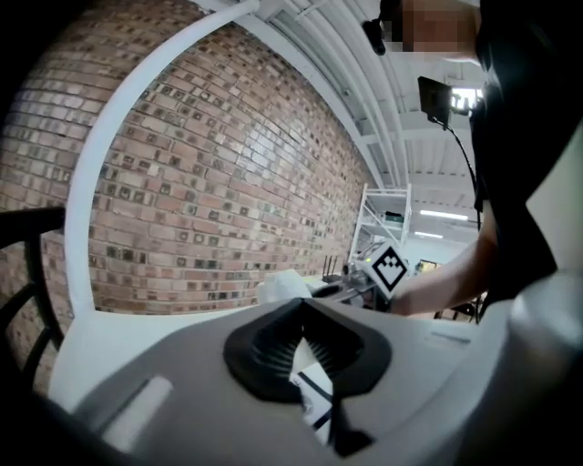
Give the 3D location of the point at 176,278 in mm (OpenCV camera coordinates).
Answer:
(-566, 238, 526)

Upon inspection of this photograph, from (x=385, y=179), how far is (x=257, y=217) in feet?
10.68

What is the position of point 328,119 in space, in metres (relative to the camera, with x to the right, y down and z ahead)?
(0.353, -1.110, 1.135)

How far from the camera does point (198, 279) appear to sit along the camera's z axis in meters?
0.60

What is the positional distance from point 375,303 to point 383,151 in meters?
2.42

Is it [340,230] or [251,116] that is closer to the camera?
[251,116]

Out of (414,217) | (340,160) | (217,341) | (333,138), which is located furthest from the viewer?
(414,217)

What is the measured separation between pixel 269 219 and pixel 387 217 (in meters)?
1.52

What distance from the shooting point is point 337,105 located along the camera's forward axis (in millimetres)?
1185

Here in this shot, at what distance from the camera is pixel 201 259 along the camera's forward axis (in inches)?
23.96

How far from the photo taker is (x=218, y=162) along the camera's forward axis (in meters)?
0.60

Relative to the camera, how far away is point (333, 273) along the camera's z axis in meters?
1.59

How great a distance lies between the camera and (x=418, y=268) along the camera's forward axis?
3.90 meters

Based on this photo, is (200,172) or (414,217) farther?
(414,217)

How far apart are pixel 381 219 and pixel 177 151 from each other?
2024 mm

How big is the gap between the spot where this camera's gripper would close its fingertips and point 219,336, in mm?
73

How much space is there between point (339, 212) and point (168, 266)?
149.9 cm

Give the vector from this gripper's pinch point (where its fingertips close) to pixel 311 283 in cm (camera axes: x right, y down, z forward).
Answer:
(14.2, 37.4, 93.7)

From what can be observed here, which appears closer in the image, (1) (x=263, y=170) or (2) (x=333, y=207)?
(1) (x=263, y=170)

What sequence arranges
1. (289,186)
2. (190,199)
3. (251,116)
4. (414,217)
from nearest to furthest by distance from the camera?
(190,199) < (251,116) < (289,186) < (414,217)

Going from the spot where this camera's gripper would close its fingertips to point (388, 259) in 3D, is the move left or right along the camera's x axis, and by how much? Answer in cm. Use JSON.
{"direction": "right", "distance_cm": 13.3}

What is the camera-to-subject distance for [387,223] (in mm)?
1520

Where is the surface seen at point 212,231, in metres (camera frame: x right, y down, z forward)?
(-0.404, 0.008, 0.632)

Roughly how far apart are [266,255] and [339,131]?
4.904 ft

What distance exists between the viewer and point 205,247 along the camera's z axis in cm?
61.6

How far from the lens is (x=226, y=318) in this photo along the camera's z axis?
0.231 feet

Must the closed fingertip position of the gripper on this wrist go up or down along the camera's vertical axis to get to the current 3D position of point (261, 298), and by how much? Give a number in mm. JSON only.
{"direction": "down", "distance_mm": 54}
